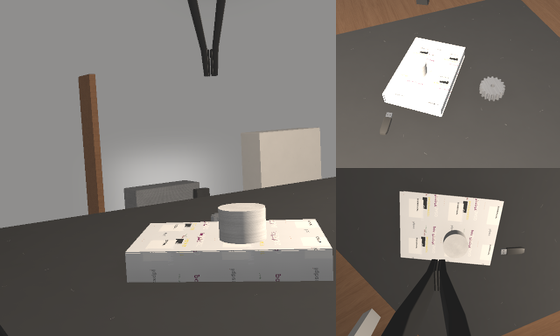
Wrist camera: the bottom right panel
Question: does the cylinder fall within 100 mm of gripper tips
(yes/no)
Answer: No

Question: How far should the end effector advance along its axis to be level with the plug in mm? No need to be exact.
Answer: Estimated 182 mm.

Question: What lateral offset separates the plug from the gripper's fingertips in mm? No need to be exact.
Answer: About 147 mm to the right, I think.

